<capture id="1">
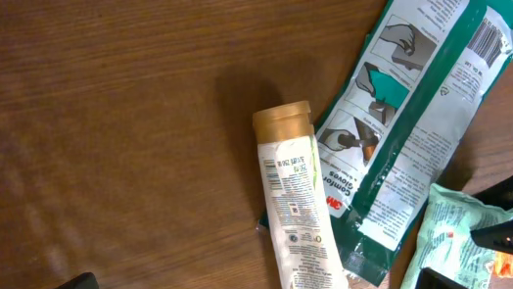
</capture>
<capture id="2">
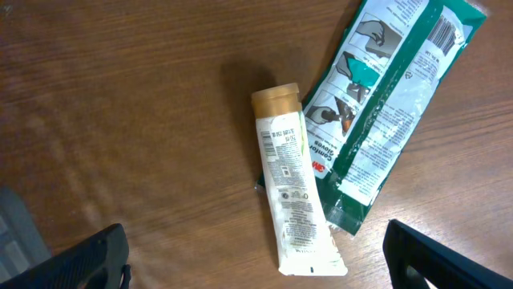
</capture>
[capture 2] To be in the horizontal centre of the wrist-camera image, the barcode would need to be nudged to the left.
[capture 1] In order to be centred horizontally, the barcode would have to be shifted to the left.
